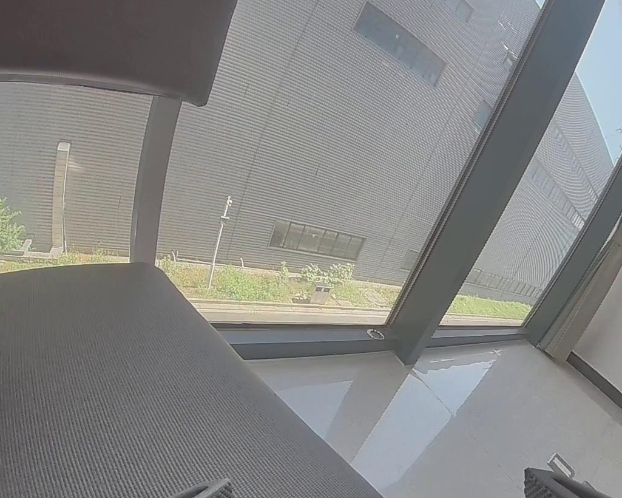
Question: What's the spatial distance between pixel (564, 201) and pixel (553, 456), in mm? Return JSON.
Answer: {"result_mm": 1351}

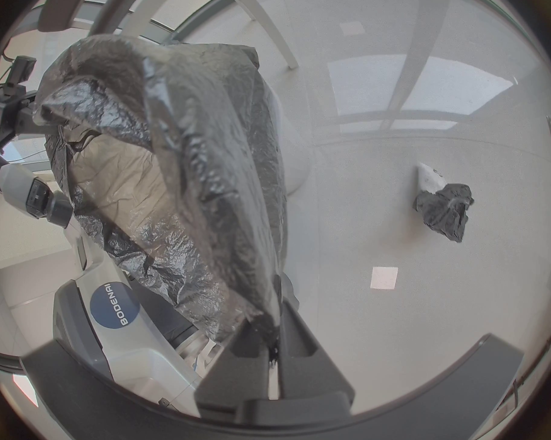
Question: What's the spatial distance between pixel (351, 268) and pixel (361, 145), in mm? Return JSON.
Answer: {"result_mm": 306}

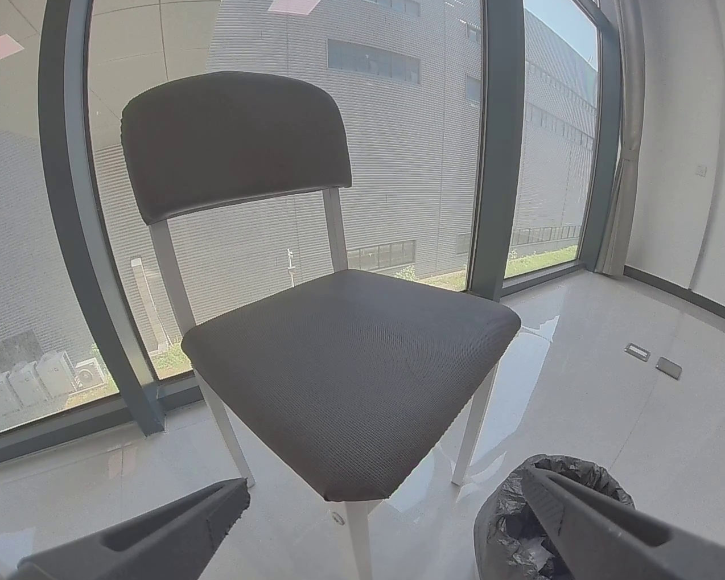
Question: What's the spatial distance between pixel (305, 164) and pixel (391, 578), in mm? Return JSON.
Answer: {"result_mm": 770}

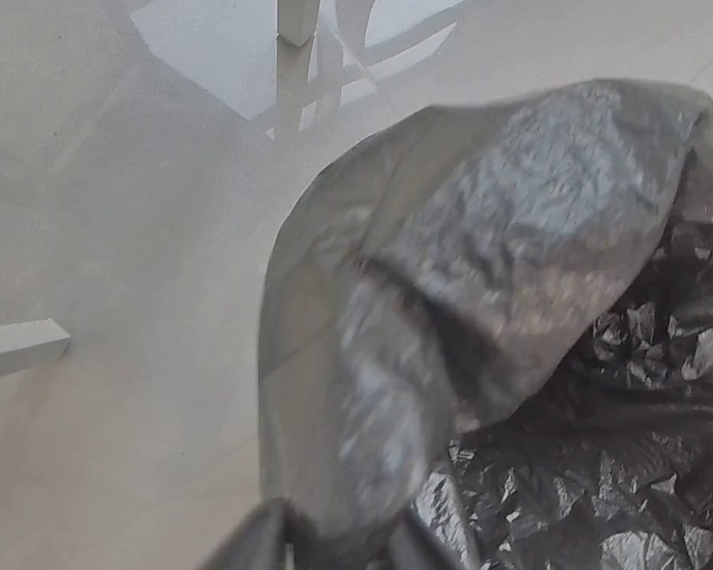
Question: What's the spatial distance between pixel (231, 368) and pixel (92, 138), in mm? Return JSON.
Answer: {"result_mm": 230}

